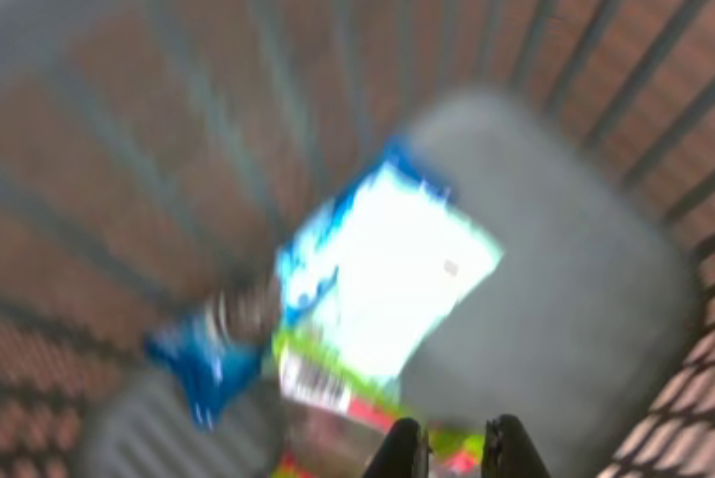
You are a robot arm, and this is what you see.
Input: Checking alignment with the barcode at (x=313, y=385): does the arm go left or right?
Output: left
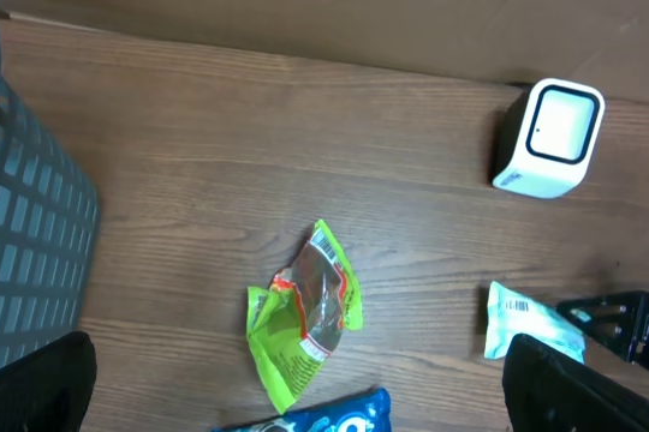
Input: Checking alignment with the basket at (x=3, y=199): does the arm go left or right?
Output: left
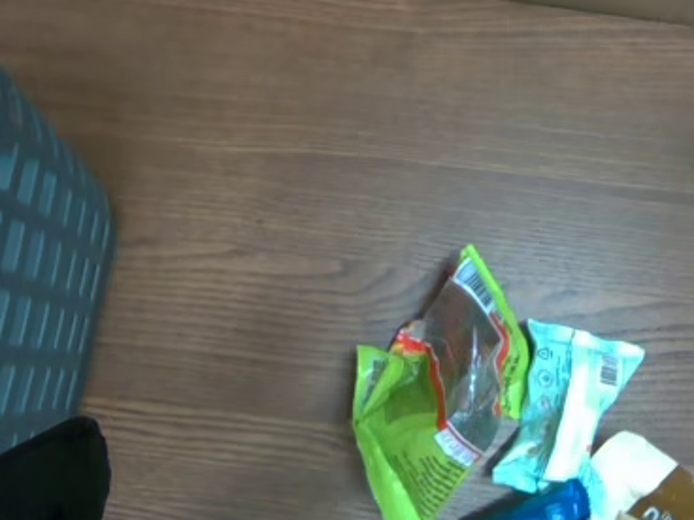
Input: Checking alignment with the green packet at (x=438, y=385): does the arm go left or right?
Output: right
